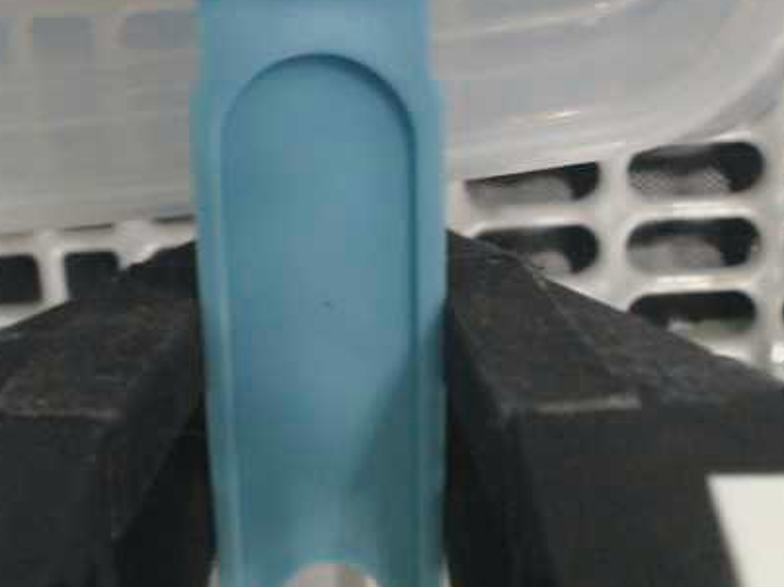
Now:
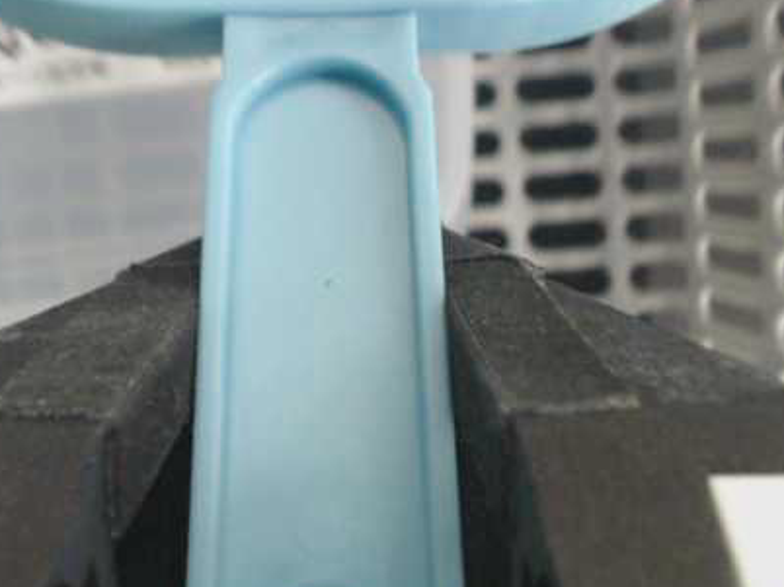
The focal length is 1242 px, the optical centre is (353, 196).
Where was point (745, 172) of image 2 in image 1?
out of view
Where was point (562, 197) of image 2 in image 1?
out of view
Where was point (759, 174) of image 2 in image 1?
out of view
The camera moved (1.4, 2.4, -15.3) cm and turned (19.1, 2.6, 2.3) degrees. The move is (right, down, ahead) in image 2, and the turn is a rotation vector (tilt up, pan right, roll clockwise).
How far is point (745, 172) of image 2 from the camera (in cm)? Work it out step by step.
Same point in image 1: out of view, so can't triangulate
Estimated depth ≈ 32.2 cm
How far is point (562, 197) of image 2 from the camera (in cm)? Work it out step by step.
Same point in image 1: out of view, so can't triangulate
Estimated depth ≈ 36.6 cm
